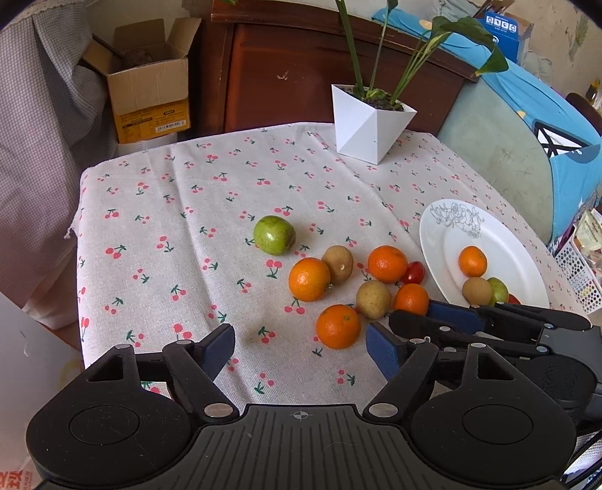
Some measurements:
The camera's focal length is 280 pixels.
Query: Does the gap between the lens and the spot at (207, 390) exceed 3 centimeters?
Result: Yes
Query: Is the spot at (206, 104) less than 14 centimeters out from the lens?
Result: No
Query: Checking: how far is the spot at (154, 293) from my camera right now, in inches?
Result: About 6.9 inches
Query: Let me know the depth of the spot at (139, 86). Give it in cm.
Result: About 30.0 centimeters
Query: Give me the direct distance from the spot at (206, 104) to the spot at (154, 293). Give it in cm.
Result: About 29.5 centimeters
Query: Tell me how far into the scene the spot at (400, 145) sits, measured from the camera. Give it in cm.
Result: About 41.6 centimeters
